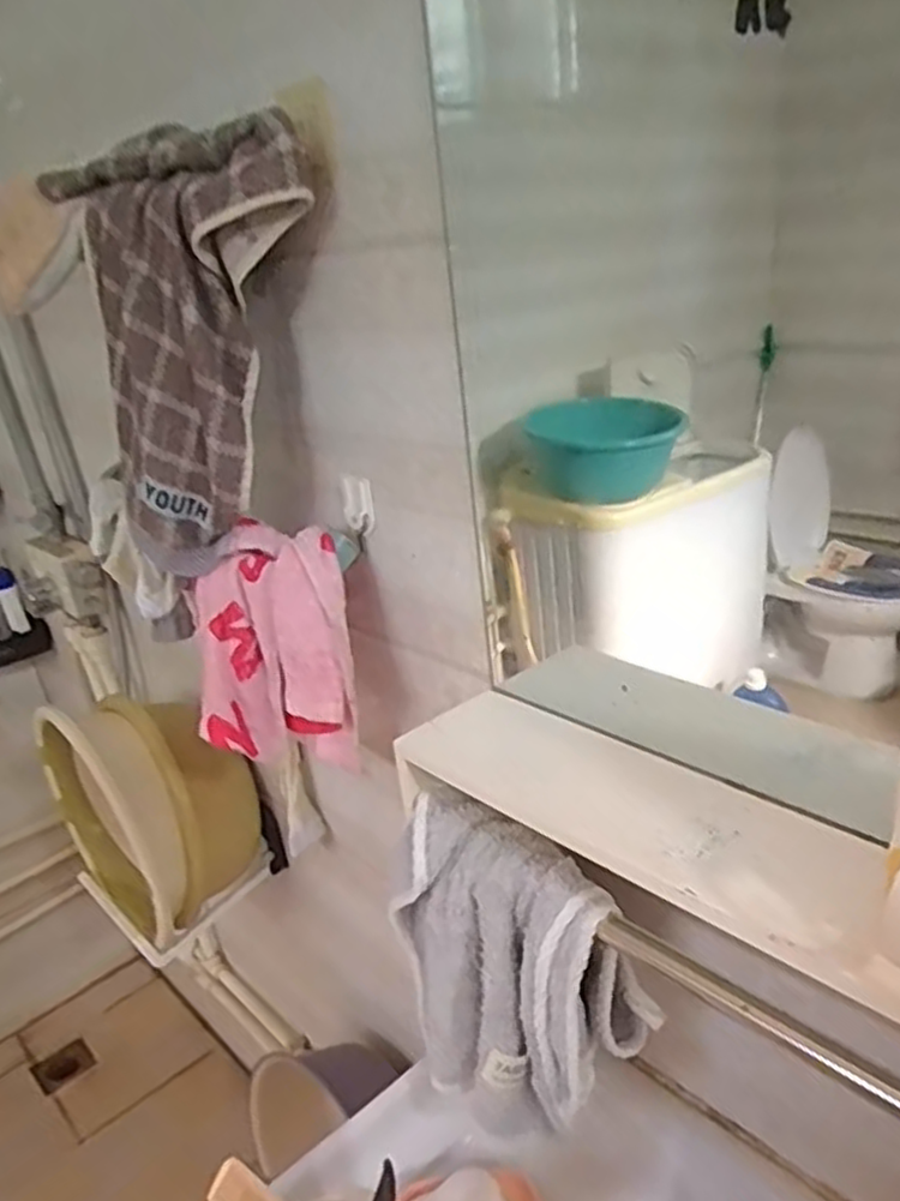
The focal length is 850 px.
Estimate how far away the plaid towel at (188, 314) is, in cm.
62.6
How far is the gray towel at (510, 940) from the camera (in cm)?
60.7
